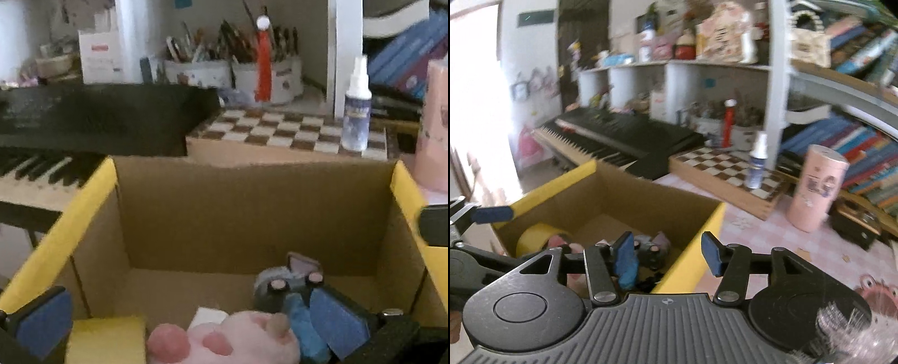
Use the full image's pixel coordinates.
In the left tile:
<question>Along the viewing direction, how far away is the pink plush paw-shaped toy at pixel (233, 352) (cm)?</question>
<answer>That's 20.1 centimetres.</answer>
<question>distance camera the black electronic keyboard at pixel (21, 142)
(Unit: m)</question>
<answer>Around 0.603 metres.</answer>
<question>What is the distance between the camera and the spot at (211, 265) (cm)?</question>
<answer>The spot at (211, 265) sits about 35.2 centimetres away.</answer>
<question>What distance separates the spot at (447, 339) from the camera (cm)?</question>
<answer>It's roughly 8.2 centimetres from the lens.</answer>
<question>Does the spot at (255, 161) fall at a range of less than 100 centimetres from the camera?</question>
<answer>yes</answer>
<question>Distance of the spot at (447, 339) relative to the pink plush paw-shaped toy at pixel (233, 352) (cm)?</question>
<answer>My estimate is 14.0 centimetres.</answer>
